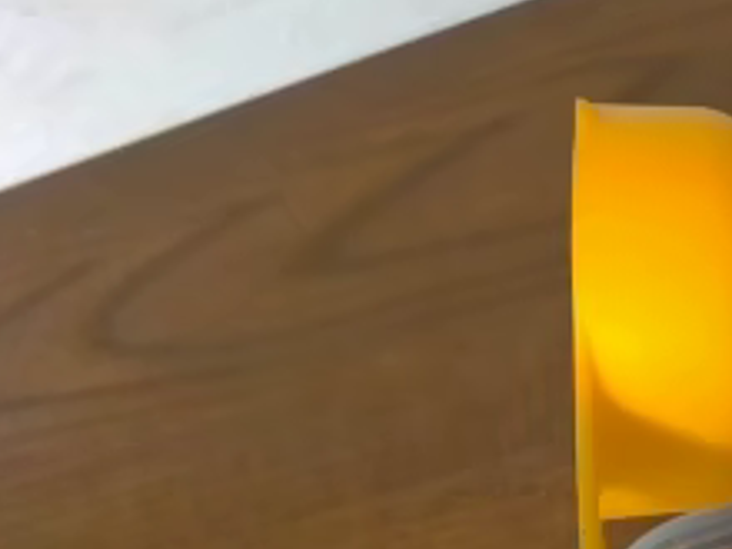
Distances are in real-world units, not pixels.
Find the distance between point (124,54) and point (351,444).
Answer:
~217 millimetres.
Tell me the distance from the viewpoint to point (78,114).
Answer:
~550 millimetres.
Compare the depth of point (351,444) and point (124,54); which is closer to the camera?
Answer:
Point (351,444).
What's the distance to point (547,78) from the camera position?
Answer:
~473 millimetres.
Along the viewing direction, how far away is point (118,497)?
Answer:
~450 millimetres.
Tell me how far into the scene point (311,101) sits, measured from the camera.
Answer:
~528 millimetres.
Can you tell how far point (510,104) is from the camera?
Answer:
~474 millimetres.
